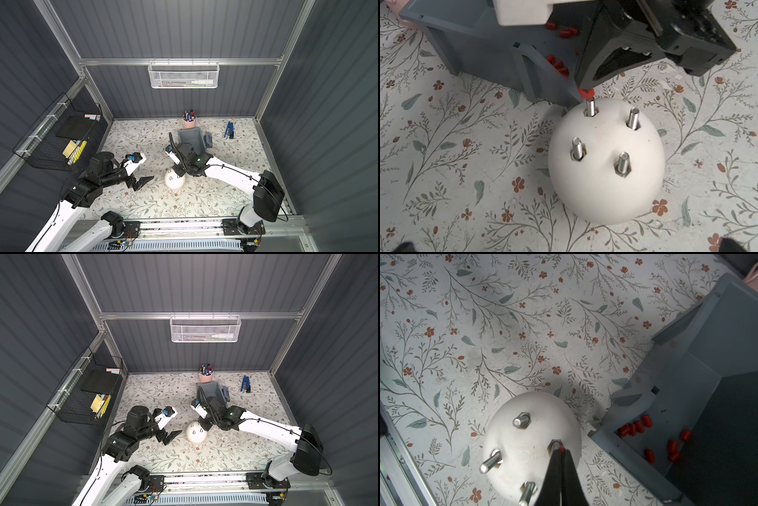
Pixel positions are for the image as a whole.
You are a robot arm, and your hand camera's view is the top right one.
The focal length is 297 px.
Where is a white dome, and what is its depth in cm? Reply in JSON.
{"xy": [606, 186], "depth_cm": 25.5}
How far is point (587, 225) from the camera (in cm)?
33.8
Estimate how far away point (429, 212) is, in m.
0.364
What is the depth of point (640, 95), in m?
0.416
